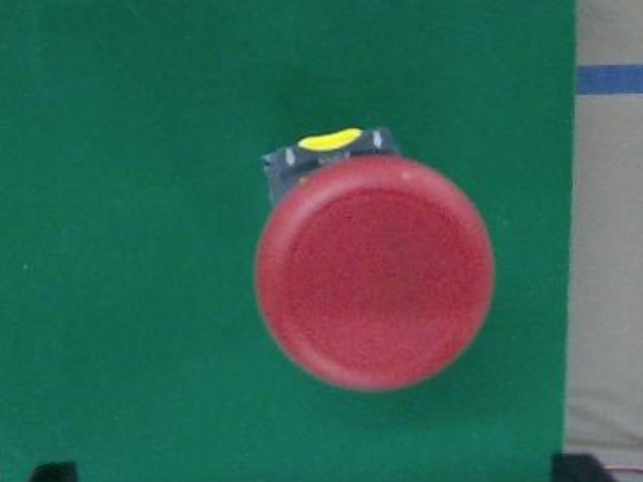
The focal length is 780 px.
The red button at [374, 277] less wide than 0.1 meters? yes
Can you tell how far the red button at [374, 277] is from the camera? Somewhere near 15.2 centimeters.
